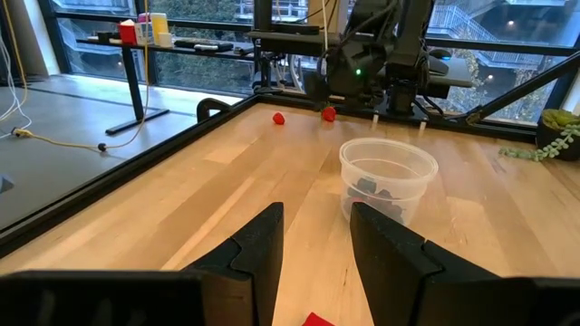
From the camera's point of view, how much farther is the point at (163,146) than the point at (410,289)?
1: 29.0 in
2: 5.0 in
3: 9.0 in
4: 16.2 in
4
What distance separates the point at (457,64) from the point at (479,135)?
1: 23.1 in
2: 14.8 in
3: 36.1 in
1
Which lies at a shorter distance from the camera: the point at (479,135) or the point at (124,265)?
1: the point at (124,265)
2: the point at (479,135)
1
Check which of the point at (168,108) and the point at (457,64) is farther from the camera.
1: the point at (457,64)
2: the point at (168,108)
2
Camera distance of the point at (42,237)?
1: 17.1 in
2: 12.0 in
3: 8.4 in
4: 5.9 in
2
